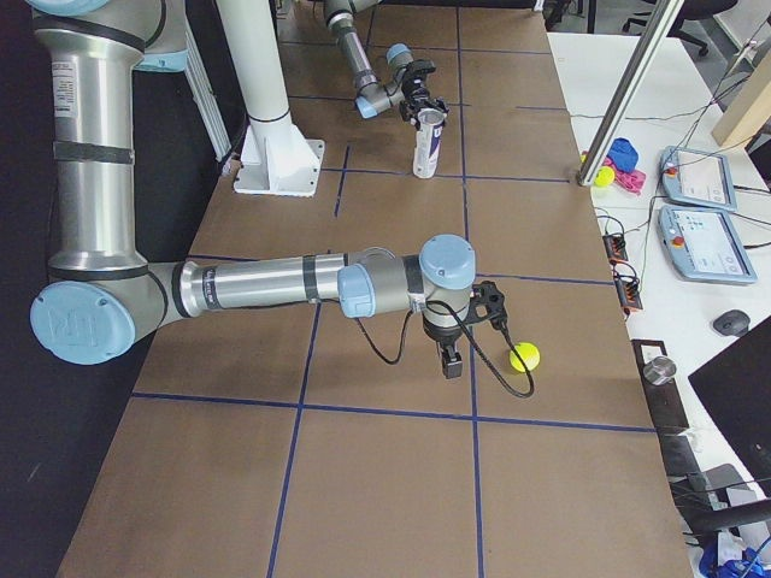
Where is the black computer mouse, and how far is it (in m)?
(733, 322), 1.244 m
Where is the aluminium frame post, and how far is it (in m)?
(663, 21), 1.019 m
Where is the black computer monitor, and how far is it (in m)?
(735, 387), 0.882 m
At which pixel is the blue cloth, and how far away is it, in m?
(624, 155), 1.648 m
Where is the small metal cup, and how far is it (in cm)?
(661, 370), 108.4 cm
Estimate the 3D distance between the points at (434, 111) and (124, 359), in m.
1.110
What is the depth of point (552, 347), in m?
1.110
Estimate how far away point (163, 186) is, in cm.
127.3
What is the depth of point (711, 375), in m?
0.950
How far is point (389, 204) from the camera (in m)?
1.395
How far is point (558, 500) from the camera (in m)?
0.909
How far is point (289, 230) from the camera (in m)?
1.323
